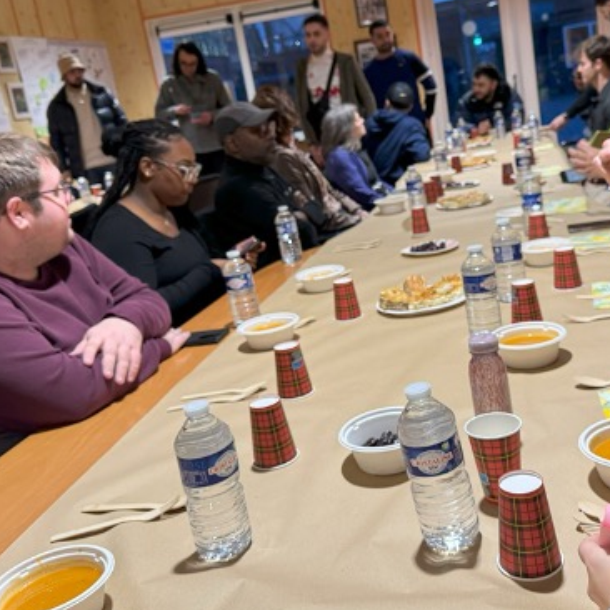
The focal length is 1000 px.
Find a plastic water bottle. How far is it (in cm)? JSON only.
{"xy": [437, 472], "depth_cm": 115.0}
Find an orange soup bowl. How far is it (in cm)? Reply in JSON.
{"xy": [50, 594], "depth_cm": 116.5}
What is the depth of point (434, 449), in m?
1.147
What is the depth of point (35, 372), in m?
1.658
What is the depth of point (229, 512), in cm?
122.1
